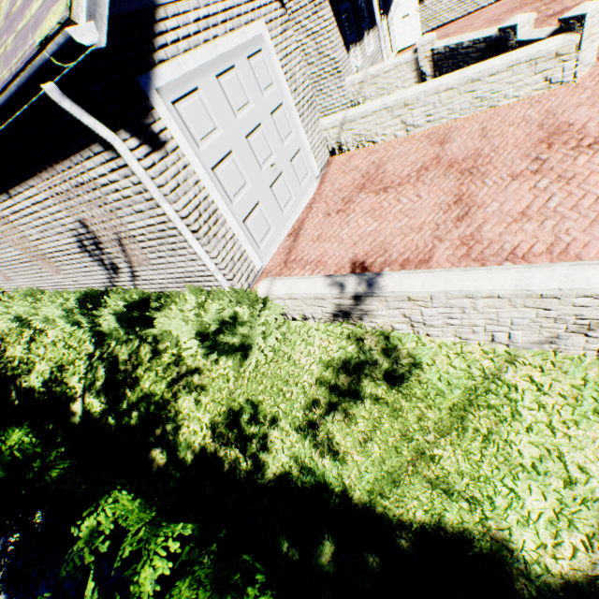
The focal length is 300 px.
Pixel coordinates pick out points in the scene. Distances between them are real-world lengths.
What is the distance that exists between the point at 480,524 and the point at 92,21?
18.8ft

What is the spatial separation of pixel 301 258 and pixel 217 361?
2.35 metres

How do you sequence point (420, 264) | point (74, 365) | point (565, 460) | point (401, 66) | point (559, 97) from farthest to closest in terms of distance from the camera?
point (401, 66) > point (74, 365) > point (559, 97) > point (420, 264) > point (565, 460)

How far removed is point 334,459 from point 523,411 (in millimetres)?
2137

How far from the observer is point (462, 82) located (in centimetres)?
583

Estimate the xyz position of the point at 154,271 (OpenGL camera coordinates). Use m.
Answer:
(-2.63, 0.50, -5.44)

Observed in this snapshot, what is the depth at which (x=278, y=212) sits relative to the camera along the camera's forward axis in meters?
5.94

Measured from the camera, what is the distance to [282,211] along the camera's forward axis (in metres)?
6.05

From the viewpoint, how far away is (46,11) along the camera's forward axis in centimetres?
256

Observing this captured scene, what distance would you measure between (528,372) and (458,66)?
7.56 m

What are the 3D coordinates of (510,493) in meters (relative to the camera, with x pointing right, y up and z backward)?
(2.04, -1.88, -2.89)

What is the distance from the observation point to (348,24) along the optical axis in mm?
9297

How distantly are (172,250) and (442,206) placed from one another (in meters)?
4.49

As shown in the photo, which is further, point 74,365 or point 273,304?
point 74,365

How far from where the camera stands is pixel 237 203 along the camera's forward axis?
494 cm

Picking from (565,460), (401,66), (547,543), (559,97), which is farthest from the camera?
(401,66)

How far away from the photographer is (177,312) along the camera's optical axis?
5086mm

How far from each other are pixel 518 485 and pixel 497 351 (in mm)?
1422

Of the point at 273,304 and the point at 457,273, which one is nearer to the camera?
the point at 457,273

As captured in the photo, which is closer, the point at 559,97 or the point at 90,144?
the point at 90,144

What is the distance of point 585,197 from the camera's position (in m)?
4.12

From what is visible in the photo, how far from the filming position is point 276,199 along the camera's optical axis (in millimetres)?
5891

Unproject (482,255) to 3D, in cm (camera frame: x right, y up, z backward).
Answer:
(257, 61, -421)
